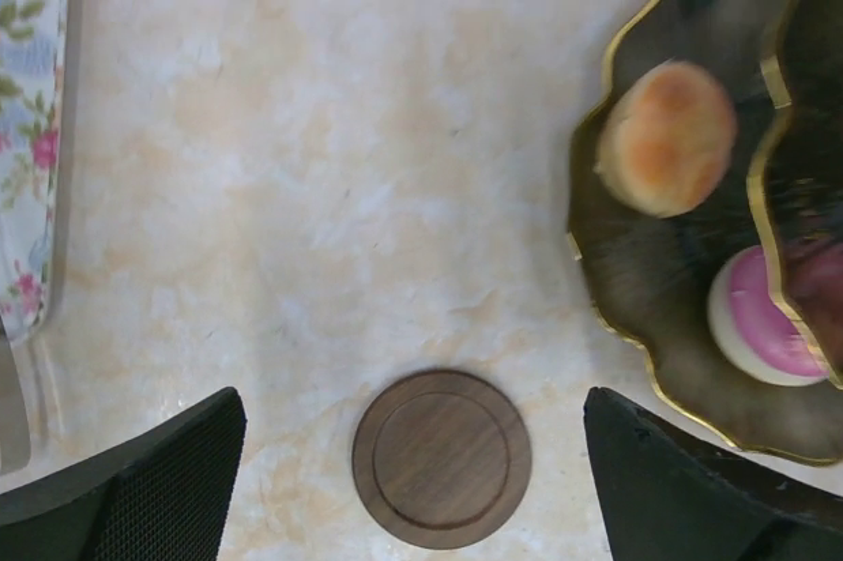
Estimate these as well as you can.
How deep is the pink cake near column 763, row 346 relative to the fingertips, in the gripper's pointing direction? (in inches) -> 3.3 inches.
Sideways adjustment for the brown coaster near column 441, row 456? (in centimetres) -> Right: 1.4 centimetres.
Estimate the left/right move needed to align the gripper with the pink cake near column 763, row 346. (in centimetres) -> Right: 15.8 centimetres.
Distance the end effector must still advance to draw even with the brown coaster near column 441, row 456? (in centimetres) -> 6.0 centimetres.
